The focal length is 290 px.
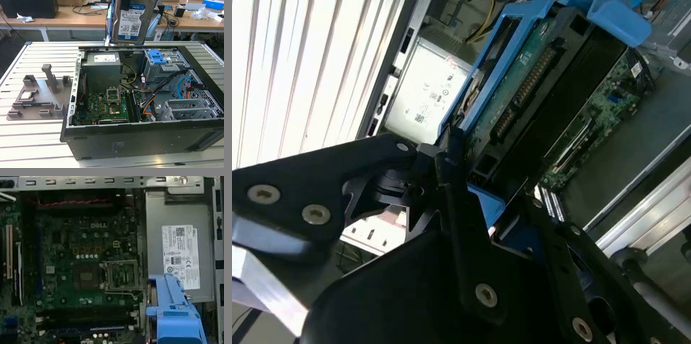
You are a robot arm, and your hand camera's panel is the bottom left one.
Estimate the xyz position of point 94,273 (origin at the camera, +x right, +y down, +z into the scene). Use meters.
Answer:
(-0.027, 0.021, 0.496)

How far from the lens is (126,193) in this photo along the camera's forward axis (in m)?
0.373

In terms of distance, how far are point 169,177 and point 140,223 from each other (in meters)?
0.163

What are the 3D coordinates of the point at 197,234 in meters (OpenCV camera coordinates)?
(0.103, -0.030, 0.345)

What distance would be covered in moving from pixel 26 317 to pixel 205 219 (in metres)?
0.329

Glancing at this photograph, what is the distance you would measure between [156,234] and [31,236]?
0.701ft

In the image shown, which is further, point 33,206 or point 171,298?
point 33,206

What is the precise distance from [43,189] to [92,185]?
0.180 ft

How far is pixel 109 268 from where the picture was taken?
0.490 metres

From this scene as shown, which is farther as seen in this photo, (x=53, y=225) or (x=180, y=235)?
(x=53, y=225)

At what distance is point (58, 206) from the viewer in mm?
352

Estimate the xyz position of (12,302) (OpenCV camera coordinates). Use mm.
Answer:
(-158, 67, 507)

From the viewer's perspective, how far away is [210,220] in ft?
1.119

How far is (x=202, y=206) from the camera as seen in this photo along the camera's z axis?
13.48 inches

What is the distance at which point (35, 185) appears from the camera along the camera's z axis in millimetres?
339

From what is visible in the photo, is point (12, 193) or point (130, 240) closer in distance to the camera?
point (12, 193)

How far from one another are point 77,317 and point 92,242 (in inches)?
4.88

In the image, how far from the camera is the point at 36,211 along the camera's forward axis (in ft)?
1.641

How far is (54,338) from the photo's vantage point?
499mm

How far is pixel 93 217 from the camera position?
496 mm

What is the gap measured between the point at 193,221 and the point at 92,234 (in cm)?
20.0

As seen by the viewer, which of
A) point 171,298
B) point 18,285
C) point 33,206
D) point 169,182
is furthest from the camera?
point 33,206

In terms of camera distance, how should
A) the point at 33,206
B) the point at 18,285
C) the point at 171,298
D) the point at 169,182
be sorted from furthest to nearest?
1. the point at 33,206
2. the point at 18,285
3. the point at 169,182
4. the point at 171,298
